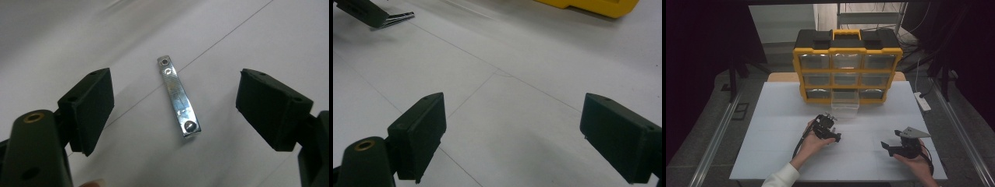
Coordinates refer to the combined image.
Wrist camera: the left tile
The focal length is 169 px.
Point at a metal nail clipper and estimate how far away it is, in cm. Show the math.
Location: (179, 97)
Opposite edges: (163, 56), (193, 135)
Size in the image = √((193 − 163)² + (135 − 56)²) = 85 px
True size ≈ 5.8 cm
Distance from the camera = focal length × true size ÷ size in the image = 169 × 5.8 ÷ 85 = 11.5 cm
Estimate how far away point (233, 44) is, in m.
0.127
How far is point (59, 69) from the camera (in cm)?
11.9
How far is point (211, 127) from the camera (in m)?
0.116
